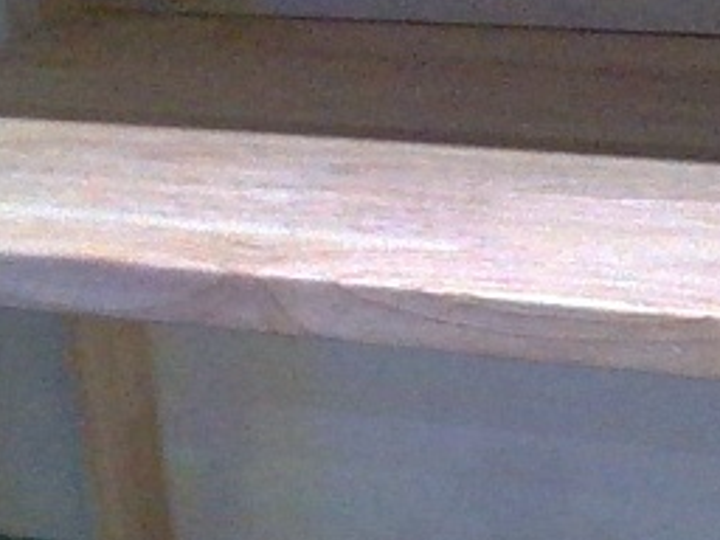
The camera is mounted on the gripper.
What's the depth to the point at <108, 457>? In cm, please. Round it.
65 centimetres
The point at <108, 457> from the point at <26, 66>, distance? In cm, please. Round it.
26 centimetres
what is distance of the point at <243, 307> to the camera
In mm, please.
283 millimetres
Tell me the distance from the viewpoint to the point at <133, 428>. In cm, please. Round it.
67 centimetres
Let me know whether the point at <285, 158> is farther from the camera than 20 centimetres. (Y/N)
Y
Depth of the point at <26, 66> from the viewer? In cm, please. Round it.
48 centimetres
